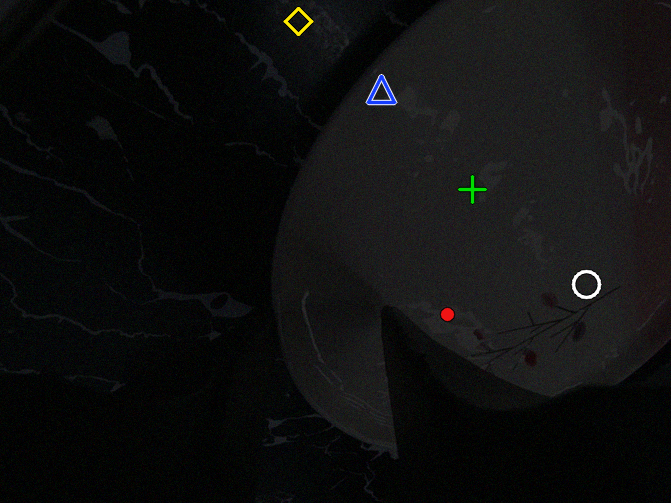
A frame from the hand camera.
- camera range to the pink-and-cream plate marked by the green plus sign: 5.5 inches
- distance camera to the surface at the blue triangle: 4.6 inches
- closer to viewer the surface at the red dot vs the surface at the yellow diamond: the surface at the yellow diamond
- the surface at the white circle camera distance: 7.0 inches
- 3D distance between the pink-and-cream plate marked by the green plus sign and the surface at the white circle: 3.3 inches
